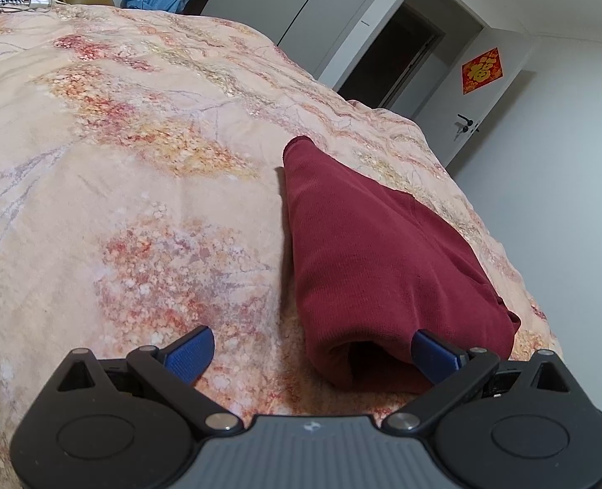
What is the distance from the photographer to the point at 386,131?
124.8cm

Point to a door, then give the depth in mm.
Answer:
(476,105), 2031 mm

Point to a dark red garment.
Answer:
(372,251)

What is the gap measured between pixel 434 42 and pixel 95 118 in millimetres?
4552

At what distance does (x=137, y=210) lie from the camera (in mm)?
186

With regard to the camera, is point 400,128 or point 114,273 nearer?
point 114,273

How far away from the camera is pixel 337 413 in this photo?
16.5 centimetres

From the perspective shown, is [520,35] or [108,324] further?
[520,35]

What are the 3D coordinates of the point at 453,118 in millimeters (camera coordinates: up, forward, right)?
(1087, 2255, 1274)

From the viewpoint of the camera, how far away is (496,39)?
1.950 m

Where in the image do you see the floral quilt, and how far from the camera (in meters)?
(122, 155), 0.214 meters

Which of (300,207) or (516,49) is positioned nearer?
(300,207)

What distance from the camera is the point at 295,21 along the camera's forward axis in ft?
7.513

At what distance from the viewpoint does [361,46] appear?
2.425m

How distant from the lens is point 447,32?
3.107m

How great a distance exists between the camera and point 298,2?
2.177 metres

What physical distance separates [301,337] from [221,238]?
0.289 ft

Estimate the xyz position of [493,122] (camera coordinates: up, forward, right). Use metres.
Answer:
(1.145, 2.283, 1.734)

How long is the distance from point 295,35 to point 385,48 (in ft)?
6.390

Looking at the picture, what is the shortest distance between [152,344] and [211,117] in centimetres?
33.7
